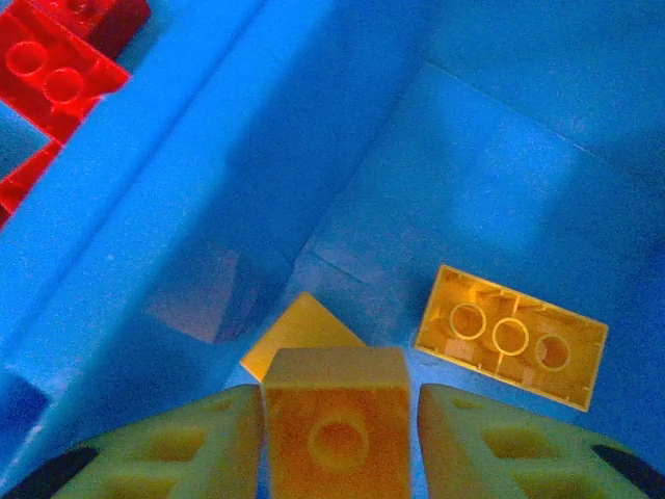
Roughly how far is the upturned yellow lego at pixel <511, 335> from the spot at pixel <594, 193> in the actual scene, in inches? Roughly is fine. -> I get 3 inches.
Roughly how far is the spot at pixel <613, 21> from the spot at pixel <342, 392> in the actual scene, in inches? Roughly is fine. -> I get 5 inches.
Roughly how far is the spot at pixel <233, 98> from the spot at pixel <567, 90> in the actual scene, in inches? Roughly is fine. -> I get 6 inches.
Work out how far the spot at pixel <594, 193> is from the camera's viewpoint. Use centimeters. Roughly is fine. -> Roughly 17 centimeters from the viewpoint.
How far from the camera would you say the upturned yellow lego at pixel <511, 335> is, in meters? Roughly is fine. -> Roughly 0.15 meters from the viewpoint.
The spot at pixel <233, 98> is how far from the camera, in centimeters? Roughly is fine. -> It's 6 centimeters away.
